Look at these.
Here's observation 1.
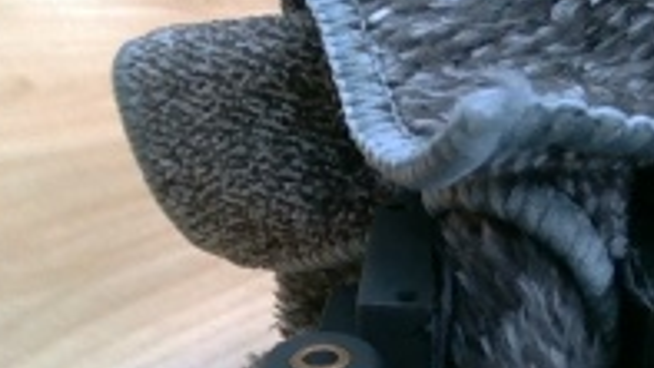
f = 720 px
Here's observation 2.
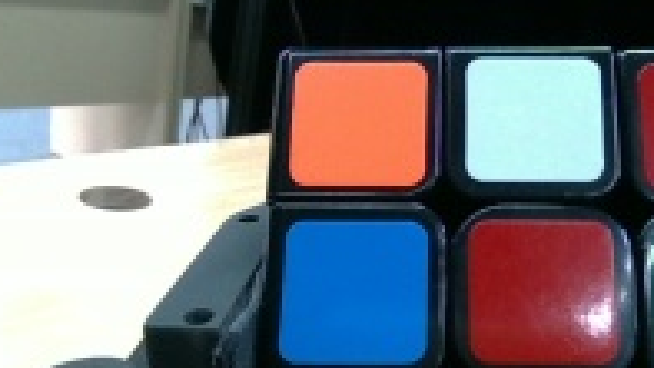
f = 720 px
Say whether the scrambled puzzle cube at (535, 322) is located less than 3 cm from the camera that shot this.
Nope.
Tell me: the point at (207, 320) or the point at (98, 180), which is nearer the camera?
point at (207, 320)
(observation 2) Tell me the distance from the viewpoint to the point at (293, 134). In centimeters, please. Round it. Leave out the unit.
9
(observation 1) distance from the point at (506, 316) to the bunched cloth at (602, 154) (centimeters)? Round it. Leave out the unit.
2
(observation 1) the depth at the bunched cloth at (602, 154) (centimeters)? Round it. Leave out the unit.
8
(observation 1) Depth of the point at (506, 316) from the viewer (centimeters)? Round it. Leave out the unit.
8
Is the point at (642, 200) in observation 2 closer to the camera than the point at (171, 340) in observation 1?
Yep.
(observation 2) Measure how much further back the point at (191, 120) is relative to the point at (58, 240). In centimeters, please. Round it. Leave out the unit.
168
